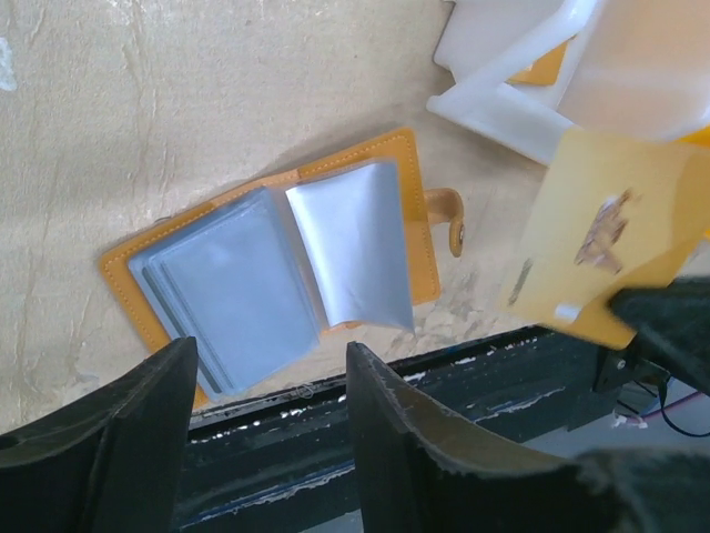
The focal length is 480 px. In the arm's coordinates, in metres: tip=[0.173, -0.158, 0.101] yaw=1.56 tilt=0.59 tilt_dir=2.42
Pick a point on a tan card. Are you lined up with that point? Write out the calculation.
Tan card: at (632, 194)
Going straight down, the gripper lands at: (205, 259)
Gap right in the image ≈ 0.128 m
Gap up in the image ≈ 0.042 m
Image right, in the arm's axes = (cos(yaw), sin(yaw)) = (cos(1.56), sin(1.56)) = (0.011, 1.000)
Image up, in the arm's axes = (-sin(yaw), cos(yaw)) = (-1.000, 0.011)
Move = gap right * image right + gap up * image up = 0.128 * (0.011, 1.000) + 0.042 * (-1.000, 0.011) = (-0.041, 0.128) m
Target = tip + move = (0.173, -0.158) + (-0.041, 0.128) = (0.132, -0.030) m
Distance to move = sqrt((-0.041)^2 + 0.128^2) = 0.134 m
Lined up (within 0.02 m)? 0.134 >= 0.02, so no
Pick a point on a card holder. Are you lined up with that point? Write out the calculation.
Card holder: at (427, 205)
Going straight down, the gripper lands at: (205, 259)
Gap right in the image ≈ 0.127 m
Gap up in the image ≈ 0.010 m
Image right, in the arm's axes = (cos(yaw), sin(yaw)) = (cos(1.56), sin(1.56)) = (0.011, 1.000)
Image up, in the arm's axes = (-sin(yaw), cos(yaw)) = (-1.000, 0.011)
Move = gap right * image right + gap up * image up = 0.127 * (0.011, 1.000) + 0.010 * (-1.000, 0.011) = (-0.009, 0.127) m
Target = tip + move = (0.173, -0.158) + (-0.009, 0.127) = (0.164, -0.031) m
Distance to move = sqrt((-0.009)^2 + 0.127^2) = 0.127 m
Lined up (within 0.02 m)? 0.127 >= 0.02, so no
